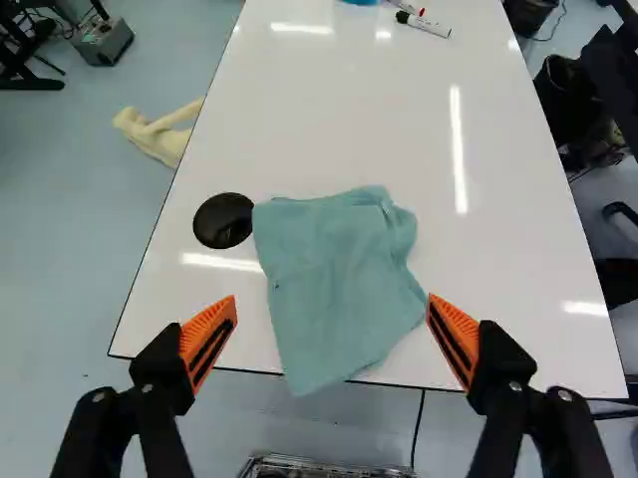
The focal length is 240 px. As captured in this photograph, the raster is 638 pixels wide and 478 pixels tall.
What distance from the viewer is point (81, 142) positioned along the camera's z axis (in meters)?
1.38

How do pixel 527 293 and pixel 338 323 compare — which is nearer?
pixel 338 323

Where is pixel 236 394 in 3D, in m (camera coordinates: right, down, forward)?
(-0.358, 0.568, 0.915)

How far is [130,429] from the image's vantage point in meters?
0.11

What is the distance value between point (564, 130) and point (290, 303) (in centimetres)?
162.5

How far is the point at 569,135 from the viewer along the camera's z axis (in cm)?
118.0

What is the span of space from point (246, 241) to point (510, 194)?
386mm

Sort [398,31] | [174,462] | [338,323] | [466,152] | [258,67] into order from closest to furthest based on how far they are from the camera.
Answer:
[174,462] < [338,323] < [466,152] < [258,67] < [398,31]

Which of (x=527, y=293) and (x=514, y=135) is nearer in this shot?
(x=527, y=293)

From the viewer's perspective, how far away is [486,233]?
1.065 feet

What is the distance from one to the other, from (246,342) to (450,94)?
520 mm

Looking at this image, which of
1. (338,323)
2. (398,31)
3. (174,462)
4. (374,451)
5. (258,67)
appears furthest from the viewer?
(374,451)

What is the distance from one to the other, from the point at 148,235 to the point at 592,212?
2.27m

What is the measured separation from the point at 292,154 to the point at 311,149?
31 millimetres

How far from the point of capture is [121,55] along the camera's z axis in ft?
5.52

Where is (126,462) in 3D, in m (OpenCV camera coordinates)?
(-0.747, 0.788, 0.831)

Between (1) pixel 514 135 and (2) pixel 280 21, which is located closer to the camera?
(1) pixel 514 135

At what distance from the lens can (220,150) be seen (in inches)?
15.05

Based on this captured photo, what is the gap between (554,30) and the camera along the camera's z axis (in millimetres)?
1766

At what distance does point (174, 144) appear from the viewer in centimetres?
107.1

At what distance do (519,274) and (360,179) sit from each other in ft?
0.81

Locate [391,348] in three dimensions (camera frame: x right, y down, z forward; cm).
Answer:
(6.5, 10.3, 24.7)

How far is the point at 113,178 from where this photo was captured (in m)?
1.28
